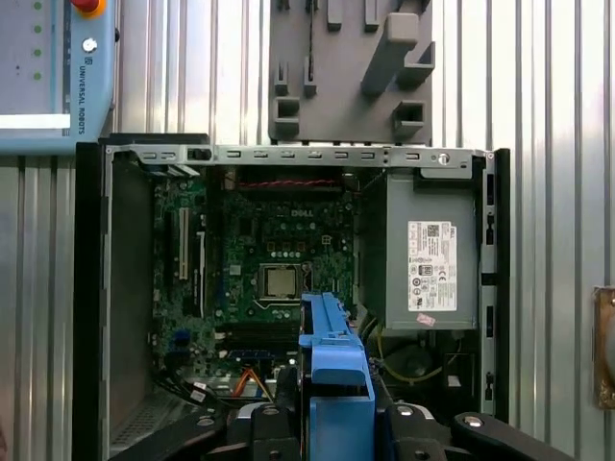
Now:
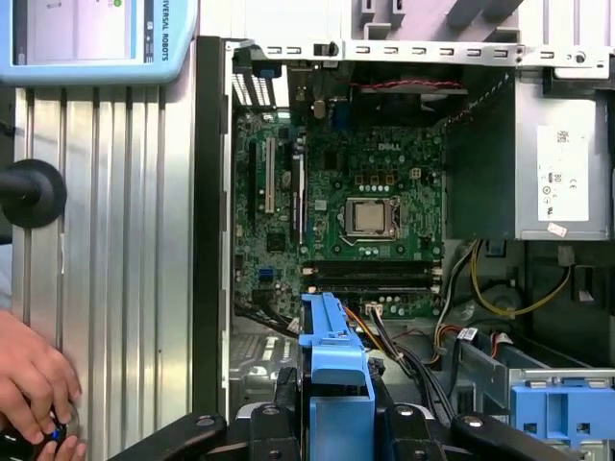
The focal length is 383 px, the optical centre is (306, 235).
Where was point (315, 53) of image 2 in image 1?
[189, 157]
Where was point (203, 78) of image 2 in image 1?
[82, 182]
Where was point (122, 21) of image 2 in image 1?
[41, 93]
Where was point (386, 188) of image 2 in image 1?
[297, 254]
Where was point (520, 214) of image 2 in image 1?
[390, 304]
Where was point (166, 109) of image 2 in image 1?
hidden
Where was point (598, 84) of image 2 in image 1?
[463, 182]
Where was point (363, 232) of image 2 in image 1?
[275, 297]
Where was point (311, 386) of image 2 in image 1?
on the gripper
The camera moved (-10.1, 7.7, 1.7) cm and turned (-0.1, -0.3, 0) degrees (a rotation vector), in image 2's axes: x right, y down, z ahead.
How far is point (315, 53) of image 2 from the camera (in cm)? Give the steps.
Match in image 1: (189, 157)
Lens distortion: small
Without the rotation = (189, 157) rotated by (0.1, 0.3, 0) degrees = (191, 156)
Shift in x = 191 - 315 = -124 px
Pixels from centre = 191 - 306 = -115 px
Depth = (focal length × move right - pixels from centre × move ahead) / shift = (383 × (-10.1) - (-115) × 1.7) / (-124) = (-3868.3 - (-195.5)) / (-124) = -3672.8 / (-124) = 29.6 cm
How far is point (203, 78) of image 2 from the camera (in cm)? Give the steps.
Match in image 1: (82, 182)
Lens distortion: small
Without the rotation = (82, 182) rotated by (0.1, 0.3, 0) degrees = (85, 181)
Shift in x = 85 - 203 = -118 px
Pixels from centre = 85 - 306 = -221 px
Depth = (focal length × move right - pixels from centre × move ahead) / shift = (383 × (-10.1) - (-221) × 1.7) / (-118) = (-3868.3 - (-375.7)) / (-118) = -3492.6 / (-118) = 29.6 cm
